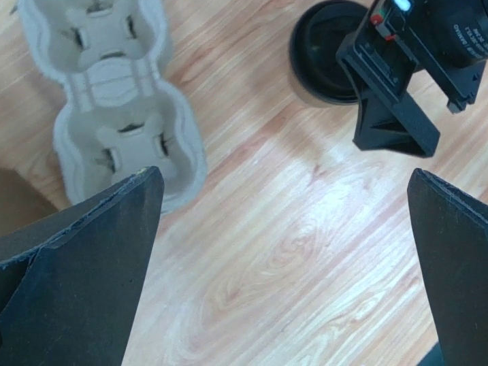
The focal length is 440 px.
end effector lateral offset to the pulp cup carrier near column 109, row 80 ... Left by 137 mm
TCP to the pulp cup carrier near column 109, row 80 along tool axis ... 160 mm
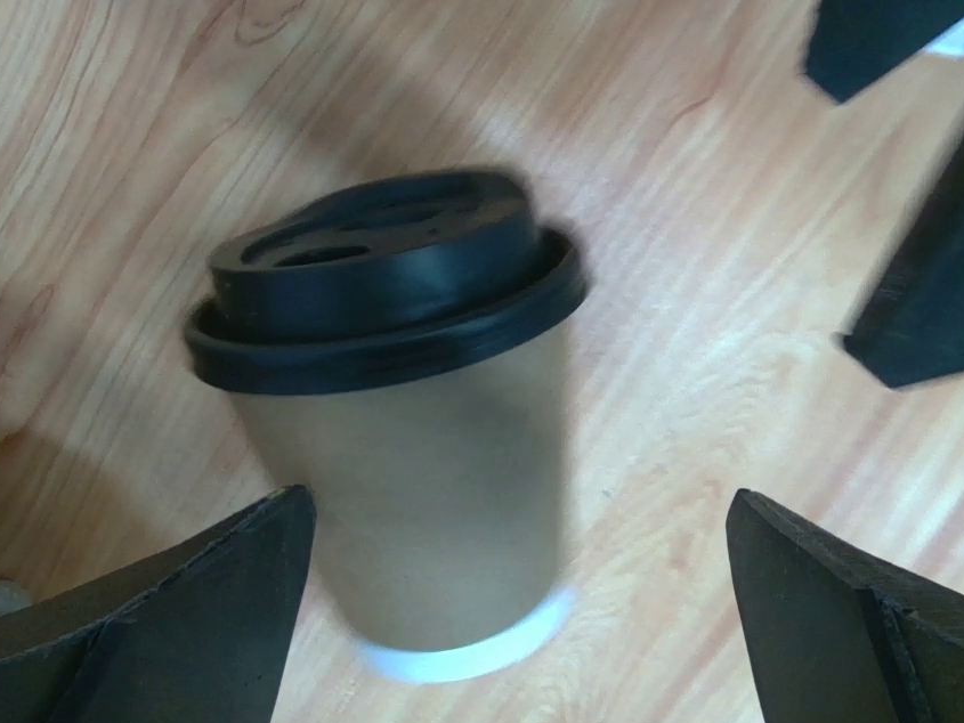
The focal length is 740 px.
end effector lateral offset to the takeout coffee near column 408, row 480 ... Left by 22 mm
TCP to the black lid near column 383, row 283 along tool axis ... 21 mm
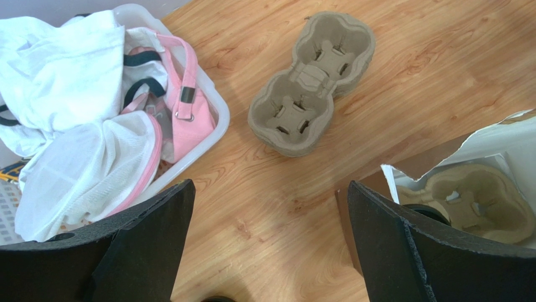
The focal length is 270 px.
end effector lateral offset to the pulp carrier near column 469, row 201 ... Right by 276 mm
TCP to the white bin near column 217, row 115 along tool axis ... 187 mm
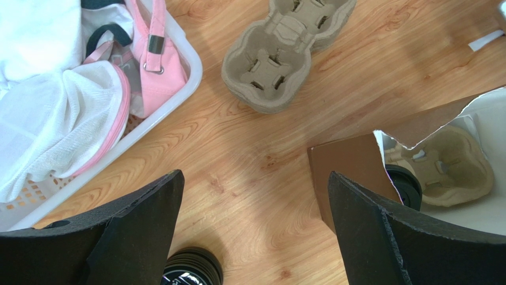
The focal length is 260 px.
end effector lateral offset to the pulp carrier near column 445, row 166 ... Right by 270 mm
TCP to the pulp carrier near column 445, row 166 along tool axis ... 131 mm
